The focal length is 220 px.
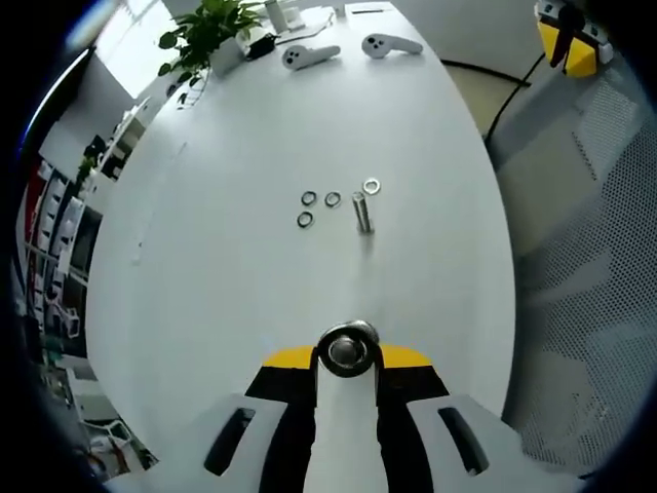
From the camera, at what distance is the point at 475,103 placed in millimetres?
1083

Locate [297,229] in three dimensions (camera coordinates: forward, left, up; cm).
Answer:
(22.7, 4.8, 2.2)

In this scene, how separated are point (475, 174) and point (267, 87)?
44.5 centimetres

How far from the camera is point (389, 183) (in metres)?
0.222

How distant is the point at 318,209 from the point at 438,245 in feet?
0.423

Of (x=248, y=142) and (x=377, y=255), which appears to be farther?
(x=248, y=142)

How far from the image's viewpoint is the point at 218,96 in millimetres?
424

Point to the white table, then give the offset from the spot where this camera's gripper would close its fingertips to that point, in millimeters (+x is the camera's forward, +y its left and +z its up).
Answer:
[225,258], offset (112, 139, 40)

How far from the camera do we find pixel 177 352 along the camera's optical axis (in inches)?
8.34

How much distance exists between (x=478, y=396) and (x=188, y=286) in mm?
362

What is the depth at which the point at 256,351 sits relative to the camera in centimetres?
19.5

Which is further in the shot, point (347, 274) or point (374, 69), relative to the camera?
point (374, 69)

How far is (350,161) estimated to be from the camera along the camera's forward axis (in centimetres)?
24.2

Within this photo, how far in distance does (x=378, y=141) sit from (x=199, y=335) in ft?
1.080

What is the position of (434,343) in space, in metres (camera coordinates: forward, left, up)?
(0.167, -0.082, -0.082)

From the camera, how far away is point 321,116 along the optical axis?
0.919ft

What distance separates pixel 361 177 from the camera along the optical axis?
0.231 meters

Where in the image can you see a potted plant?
(205, 31)

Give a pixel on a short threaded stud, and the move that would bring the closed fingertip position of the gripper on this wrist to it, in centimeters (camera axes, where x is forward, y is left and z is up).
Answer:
[361, 212], offset (4.7, -1.8, 8.1)
